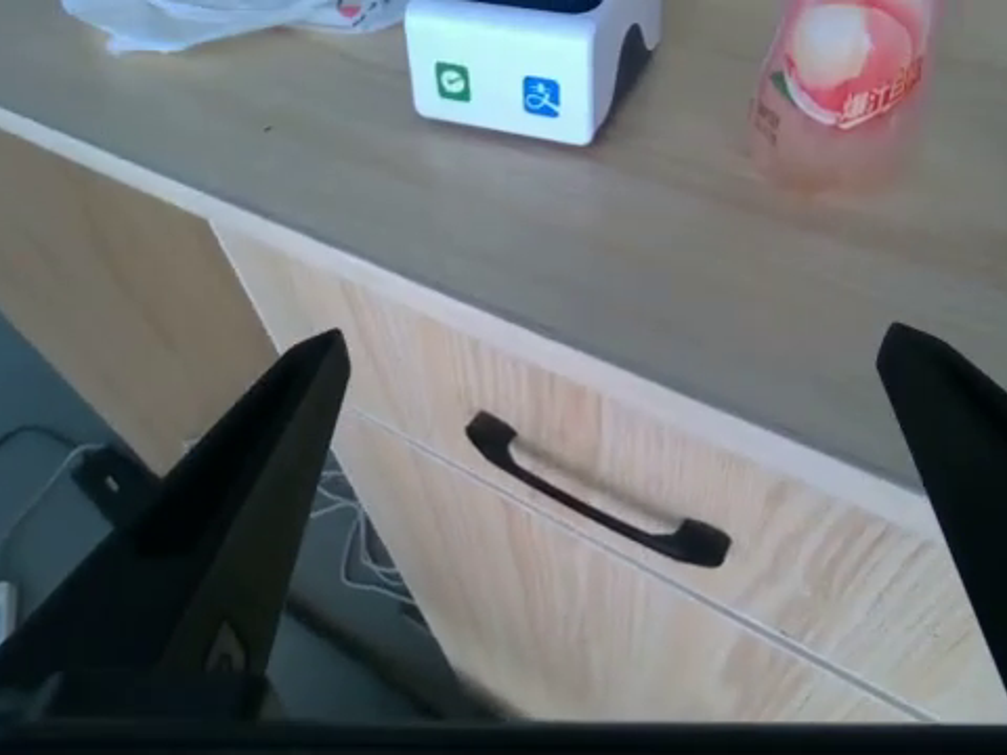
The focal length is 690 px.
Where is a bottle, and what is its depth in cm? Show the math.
Position in the image: (844, 72)
Opposite edges: (760, 80), (920, 103)
Apparent span = sqrt((920 - 760)**2 + (103 - 80)**2) = 162 px
True span ~ 6.4 cm
Depth = focal length * true span / apparent span = 690 * 6.4 / 162 = 27.3 cm
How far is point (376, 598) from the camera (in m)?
1.18
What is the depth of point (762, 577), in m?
0.27
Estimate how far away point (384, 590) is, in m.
1.19
